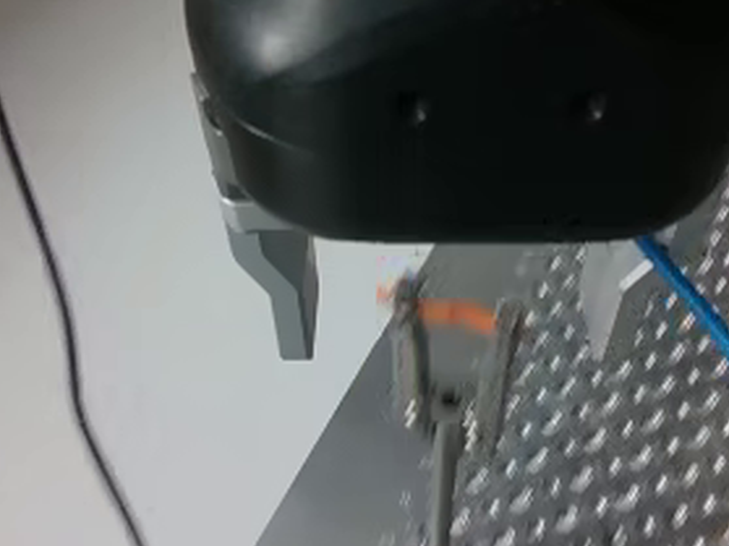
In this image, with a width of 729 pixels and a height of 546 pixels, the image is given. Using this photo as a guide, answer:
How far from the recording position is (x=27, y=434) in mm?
383

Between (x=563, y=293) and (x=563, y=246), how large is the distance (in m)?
0.033

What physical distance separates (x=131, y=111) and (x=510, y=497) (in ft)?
1.230

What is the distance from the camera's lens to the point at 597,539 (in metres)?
0.318

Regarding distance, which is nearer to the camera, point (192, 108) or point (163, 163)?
point (163, 163)

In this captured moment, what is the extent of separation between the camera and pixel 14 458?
0.375m

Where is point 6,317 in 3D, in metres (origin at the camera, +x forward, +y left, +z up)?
(0.435, 0.192, -0.024)

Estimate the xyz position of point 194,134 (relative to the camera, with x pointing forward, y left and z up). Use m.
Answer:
(0.532, 0.111, 0.091)

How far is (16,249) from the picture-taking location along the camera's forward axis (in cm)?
47.0

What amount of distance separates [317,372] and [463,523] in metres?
0.108

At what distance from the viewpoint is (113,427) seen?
0.380 meters

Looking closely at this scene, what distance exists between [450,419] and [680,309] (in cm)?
21.6

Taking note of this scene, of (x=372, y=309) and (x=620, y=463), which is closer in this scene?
(x=620, y=463)

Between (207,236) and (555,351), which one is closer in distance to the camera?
(555,351)

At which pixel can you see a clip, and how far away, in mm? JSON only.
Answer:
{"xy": [450, 356], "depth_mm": 382}

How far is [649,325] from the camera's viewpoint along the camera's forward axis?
1.265 feet

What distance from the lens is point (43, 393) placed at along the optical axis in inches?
15.69

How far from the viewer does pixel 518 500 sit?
331 millimetres
